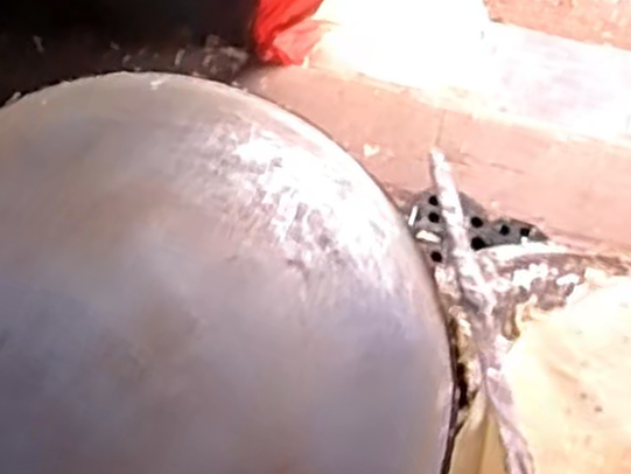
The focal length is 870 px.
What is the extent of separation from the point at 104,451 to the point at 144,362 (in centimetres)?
5.7

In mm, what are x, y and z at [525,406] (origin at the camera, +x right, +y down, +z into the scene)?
(140, 119, 692)

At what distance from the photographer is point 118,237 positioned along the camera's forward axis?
558mm

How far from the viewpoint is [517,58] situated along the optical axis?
1.83 m

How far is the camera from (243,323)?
1.823 feet

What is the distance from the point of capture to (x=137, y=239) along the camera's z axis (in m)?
0.56

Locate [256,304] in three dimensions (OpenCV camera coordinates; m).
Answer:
(-0.040, 0.042, 0.562)

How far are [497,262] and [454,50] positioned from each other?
0.97 meters

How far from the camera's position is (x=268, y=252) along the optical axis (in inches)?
22.82

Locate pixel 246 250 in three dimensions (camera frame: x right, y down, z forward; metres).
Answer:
(-0.047, 0.009, 0.576)

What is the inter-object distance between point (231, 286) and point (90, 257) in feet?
0.30

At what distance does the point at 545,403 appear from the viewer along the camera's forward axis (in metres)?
0.70

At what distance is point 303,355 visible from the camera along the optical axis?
562 millimetres

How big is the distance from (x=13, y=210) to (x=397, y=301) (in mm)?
258

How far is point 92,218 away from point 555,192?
1.14m

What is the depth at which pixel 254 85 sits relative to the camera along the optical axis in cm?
152.4

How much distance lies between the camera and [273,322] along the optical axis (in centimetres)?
56.2

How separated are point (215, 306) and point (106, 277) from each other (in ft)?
0.23
